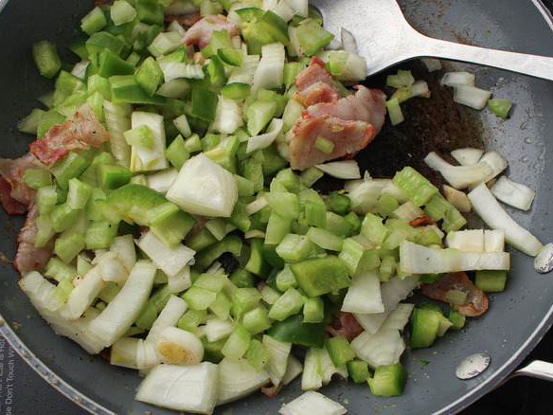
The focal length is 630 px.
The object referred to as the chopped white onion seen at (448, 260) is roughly 0.045 meters long.
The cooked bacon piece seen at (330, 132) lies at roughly 0.279 meters from the camera.
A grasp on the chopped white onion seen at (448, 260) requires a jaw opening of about 0.010 meters.
